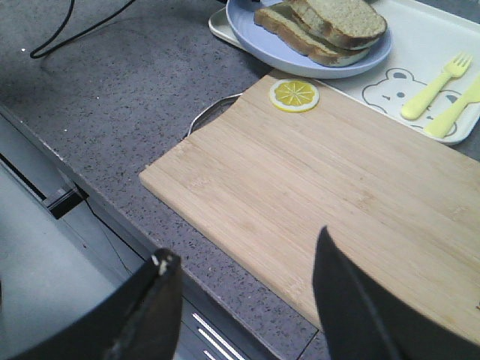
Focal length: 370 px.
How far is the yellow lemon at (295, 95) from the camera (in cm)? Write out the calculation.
True size ~ 5.8 cm
Endpoints: (269, 95), (319, 95)
Size in pixels = 319 - 269 = 50 px
Distance from the camera = focal length * true size / size in pixels = 370 * 5.8 / 50 = 42.9 cm
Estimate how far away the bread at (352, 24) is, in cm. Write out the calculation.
True size ~ 10.6 cm
Endpoints: (301, 24), (386, 24)
Size in pixels = 386 - 301 = 85 px
Distance from the camera = focal length * true size / size in pixels = 370 * 10.6 / 85 = 46.1 cm
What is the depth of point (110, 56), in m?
0.509
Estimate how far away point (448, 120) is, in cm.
42.8
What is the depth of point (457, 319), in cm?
28.3
